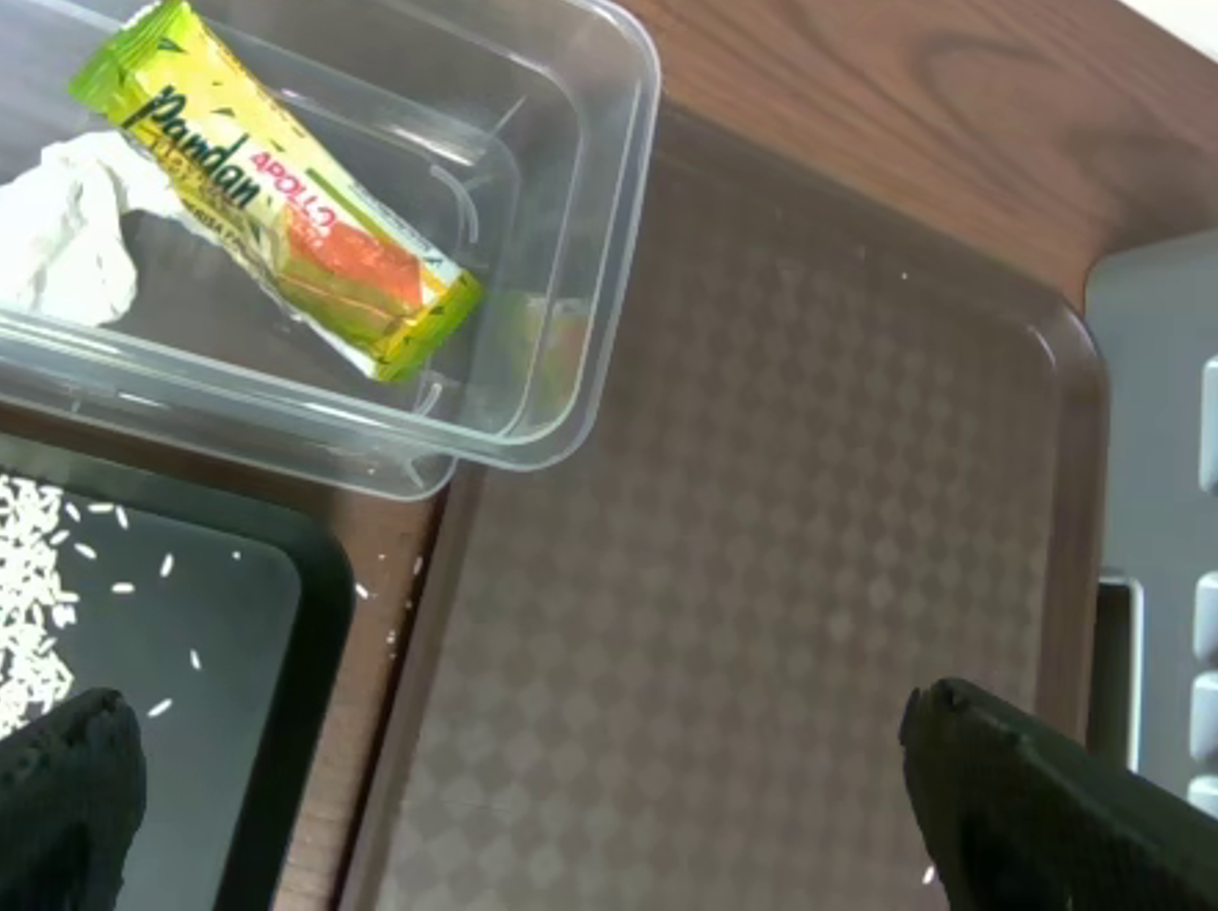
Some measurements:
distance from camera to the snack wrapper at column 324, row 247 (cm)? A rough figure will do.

30

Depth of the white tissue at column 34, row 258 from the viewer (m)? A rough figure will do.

0.25

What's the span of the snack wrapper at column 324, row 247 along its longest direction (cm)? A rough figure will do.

13

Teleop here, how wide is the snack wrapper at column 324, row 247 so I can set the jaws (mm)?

44

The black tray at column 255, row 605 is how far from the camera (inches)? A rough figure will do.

11

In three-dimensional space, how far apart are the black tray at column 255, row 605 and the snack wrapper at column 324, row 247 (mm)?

119

